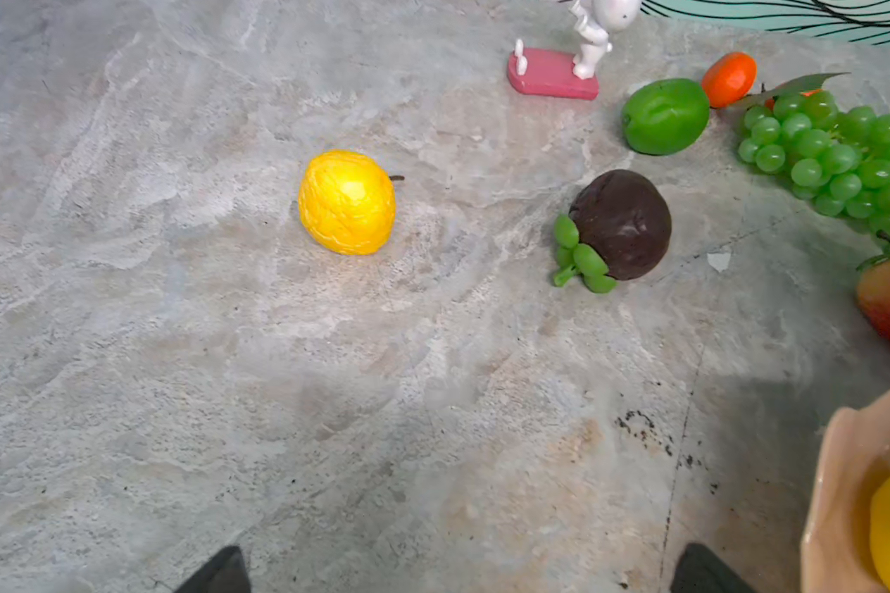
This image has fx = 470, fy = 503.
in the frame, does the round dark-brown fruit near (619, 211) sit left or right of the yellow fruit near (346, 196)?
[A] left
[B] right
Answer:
B
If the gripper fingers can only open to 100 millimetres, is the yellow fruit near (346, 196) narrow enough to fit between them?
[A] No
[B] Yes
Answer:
B
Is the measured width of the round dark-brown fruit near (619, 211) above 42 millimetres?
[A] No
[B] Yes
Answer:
B
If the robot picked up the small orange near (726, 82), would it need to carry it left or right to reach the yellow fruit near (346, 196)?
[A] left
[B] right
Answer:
A
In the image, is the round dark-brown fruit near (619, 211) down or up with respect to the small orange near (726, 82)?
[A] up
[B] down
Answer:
B
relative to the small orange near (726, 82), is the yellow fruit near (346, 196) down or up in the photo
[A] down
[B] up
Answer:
A
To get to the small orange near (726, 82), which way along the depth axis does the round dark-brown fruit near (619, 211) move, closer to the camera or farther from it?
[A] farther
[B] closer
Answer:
A
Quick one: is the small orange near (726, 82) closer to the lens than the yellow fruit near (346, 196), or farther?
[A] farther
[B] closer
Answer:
A
